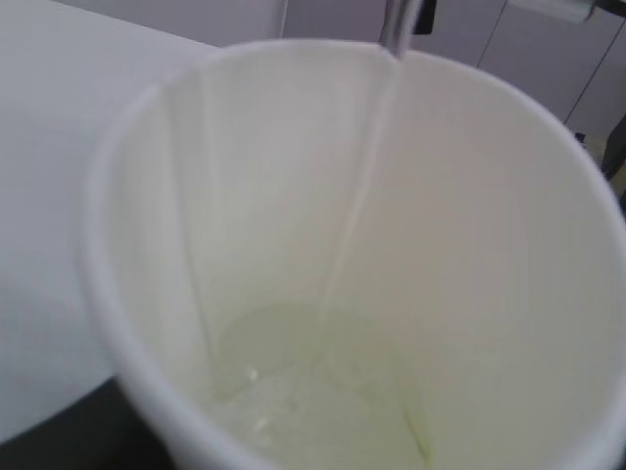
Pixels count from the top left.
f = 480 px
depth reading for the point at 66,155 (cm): 32.0
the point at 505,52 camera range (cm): 169.6
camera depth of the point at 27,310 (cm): 22.2
